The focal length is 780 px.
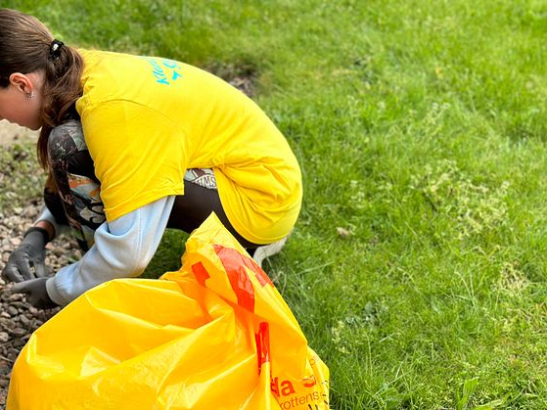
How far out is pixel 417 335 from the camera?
2.59 meters

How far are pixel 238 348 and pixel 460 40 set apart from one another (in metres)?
2.68

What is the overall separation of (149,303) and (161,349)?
20cm

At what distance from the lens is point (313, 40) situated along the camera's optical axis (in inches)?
165

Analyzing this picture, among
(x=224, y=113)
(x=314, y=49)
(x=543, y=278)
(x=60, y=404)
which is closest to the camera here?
(x=60, y=404)

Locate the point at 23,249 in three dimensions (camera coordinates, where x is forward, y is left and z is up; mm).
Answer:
(2622, 848, -150)

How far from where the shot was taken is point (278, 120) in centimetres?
360

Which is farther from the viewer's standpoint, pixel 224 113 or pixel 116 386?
pixel 224 113

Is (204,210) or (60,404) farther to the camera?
(204,210)

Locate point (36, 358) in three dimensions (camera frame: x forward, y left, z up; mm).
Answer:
(1995, 612, -397)

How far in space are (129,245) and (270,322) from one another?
1.55 feet

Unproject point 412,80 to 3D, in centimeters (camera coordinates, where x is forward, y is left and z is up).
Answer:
(385, -69, 61)

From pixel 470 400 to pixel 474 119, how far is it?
1.62 m

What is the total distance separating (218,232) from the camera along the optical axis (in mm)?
2196

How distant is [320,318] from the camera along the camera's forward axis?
266cm

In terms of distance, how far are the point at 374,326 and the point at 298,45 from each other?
1.99 meters

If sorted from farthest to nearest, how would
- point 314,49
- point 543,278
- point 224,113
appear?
point 314,49, point 543,278, point 224,113

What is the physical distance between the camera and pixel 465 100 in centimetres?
377

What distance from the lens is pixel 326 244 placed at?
2.99m

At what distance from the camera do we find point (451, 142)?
11.4 feet

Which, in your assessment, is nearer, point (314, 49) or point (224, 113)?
point (224, 113)

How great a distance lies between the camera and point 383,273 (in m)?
2.87

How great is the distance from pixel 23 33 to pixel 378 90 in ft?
6.75
